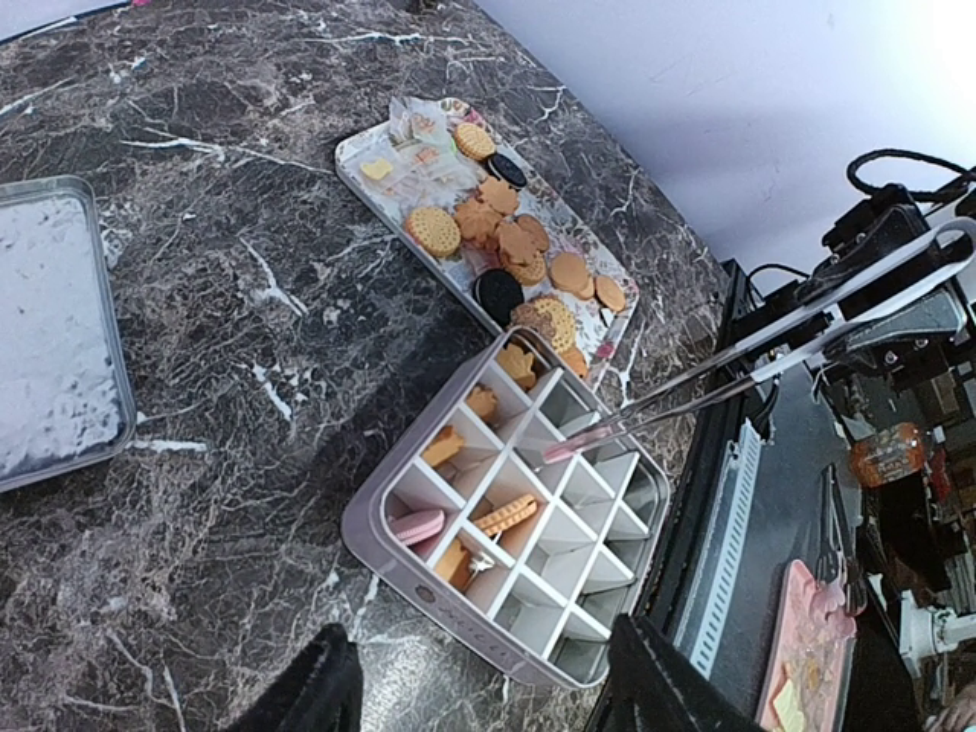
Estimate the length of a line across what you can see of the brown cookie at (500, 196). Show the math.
True span ≈ 4.0 cm
Edge pixels: (482, 182), (516, 208)
Span in pixels = √((516 - 482)² + (208 - 182)²) = 43 px
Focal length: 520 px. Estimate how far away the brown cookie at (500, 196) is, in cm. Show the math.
Distance = focal length × true span / span in pixels = 520 × 4.0 / 43 = 48.4 cm
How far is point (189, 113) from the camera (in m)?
0.33
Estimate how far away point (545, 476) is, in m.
0.34
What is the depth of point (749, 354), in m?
0.23
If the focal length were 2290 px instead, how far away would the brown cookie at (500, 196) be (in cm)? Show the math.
Distance = focal length × true span / span in pixels = 2290 × 4.0 / 43 = 213.0 cm
